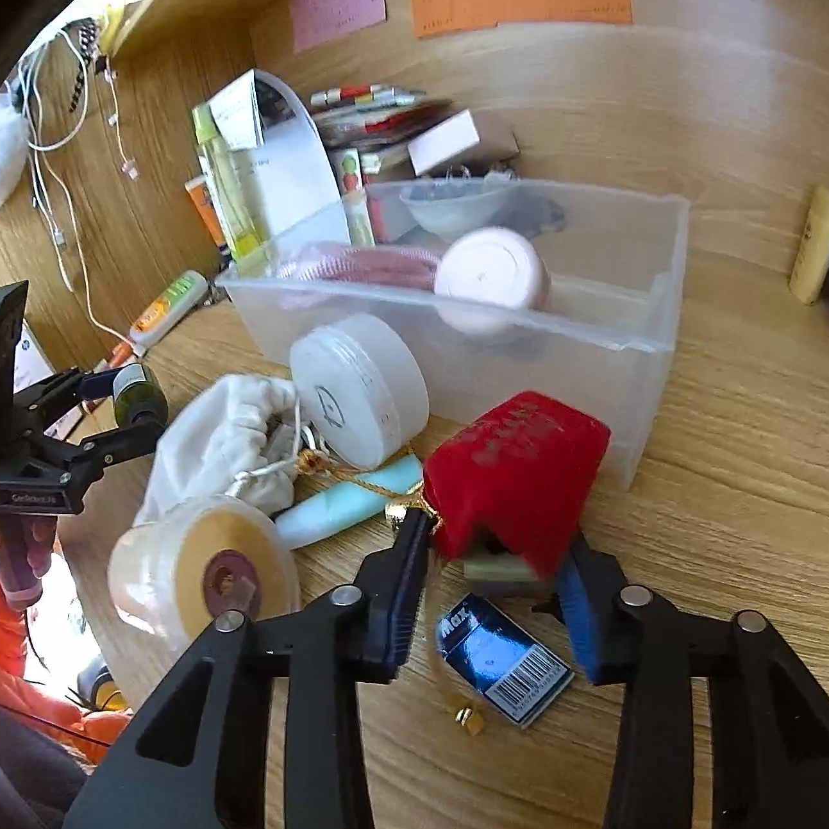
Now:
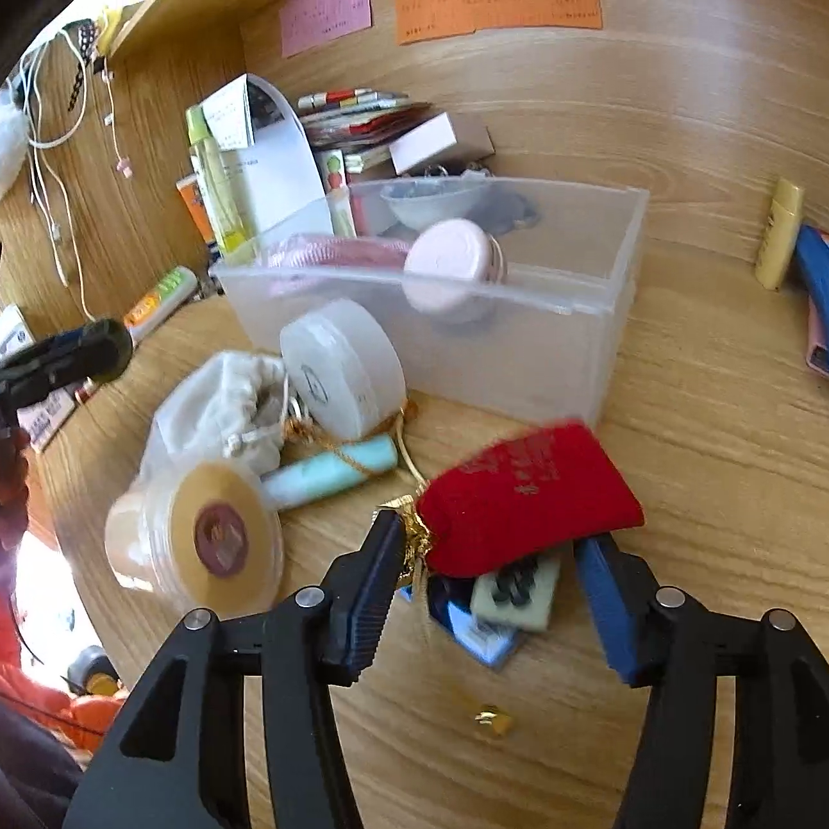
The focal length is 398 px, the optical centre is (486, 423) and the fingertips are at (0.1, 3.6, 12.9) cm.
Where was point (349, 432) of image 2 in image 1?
[369, 458]
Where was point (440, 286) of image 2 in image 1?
[479, 312]
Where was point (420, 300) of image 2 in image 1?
[453, 323]
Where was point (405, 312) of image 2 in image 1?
[433, 331]
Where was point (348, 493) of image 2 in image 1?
[368, 528]
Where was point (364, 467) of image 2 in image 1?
[388, 491]
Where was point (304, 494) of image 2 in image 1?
[320, 529]
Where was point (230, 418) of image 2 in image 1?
[237, 451]
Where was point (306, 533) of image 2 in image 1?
[323, 573]
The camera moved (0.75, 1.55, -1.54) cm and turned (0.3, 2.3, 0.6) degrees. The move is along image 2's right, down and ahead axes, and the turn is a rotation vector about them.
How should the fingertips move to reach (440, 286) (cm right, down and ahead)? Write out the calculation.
Same point in image 1: (479, 312)
Lens distortion: too large to triangulate
Depth ≈ 14.5 cm
Right of the camera ≈ -1.8 cm
Down from the camera ≈ -5.2 cm
Offset = (right, down, depth) - fingertips = (-1.8, -5.2, 14.5) - (0.1, 3.6, 12.9) = (-1.9, -8.8, 1.6) cm
Between the fingers? no
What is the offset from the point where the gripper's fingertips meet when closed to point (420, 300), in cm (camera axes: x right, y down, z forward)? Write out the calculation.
Same point in image 1: (453, 323)
Lens distortion: too large to triangulate
Depth ≈ 15.6 cm
Right of the camera ≈ -2.7 cm
Down from the camera ≈ -5.1 cm
Offset = (right, down, depth) - fingertips = (-2.7, -5.1, 15.6) - (0.1, 3.6, 12.9) = (-2.8, -8.7, 2.7) cm
Between the fingers? no
